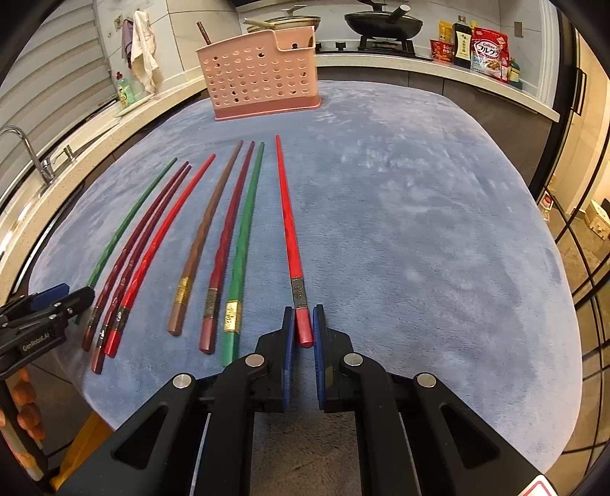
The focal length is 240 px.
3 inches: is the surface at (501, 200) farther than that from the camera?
yep
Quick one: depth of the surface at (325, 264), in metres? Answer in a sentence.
In camera coordinates, the surface at (325, 264) has a depth of 0.144 metres.
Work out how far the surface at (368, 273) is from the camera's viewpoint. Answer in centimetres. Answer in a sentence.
Relative to the camera, the surface at (368, 273) sits at a depth of 13.7 centimetres.
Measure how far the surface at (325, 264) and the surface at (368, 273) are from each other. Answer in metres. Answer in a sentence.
The actual distance between the surface at (325, 264) and the surface at (368, 273) is close to 0.027 metres.
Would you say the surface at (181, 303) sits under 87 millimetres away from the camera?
nope
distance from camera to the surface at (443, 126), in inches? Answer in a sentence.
From the lens, the surface at (443, 126) is about 10.3 inches away.
